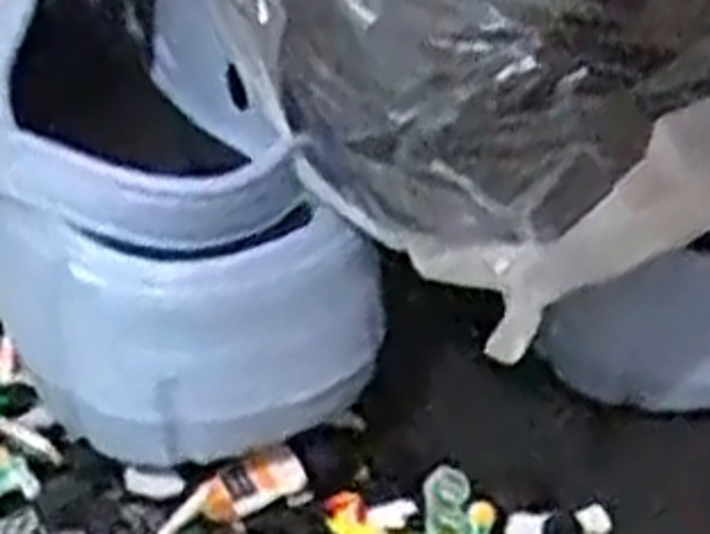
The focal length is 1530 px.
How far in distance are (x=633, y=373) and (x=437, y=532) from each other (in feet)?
0.29

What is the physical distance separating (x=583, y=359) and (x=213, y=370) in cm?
13.1

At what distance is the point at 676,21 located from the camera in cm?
35.3

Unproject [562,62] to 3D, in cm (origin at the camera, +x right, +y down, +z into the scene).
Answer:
(4.7, -4.6, 34.9)

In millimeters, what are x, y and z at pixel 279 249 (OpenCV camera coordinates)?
(-20, -4, 418)

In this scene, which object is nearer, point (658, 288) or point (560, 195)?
point (560, 195)

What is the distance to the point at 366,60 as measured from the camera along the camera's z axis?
0.36 metres

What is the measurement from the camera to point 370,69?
360 millimetres

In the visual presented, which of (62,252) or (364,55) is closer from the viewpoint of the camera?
(364,55)

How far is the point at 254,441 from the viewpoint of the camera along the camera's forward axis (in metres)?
0.43

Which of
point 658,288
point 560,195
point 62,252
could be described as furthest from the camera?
point 658,288

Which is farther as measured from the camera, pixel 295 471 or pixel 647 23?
pixel 295 471

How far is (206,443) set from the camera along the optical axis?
1.382 ft

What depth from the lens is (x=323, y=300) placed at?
1.390 ft

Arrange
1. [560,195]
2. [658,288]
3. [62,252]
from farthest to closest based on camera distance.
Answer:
[658,288] > [62,252] > [560,195]

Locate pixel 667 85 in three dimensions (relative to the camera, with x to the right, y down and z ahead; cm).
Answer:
(7.2, -4.2, 35.5)

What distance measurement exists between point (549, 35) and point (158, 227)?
4.75 inches

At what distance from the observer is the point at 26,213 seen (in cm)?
42.1

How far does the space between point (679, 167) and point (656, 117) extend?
0.01m

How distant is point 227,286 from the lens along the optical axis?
1.351 ft

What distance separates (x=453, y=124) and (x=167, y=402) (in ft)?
0.37

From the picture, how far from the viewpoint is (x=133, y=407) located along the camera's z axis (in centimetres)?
40.8

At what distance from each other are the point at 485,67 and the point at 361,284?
0.329 ft
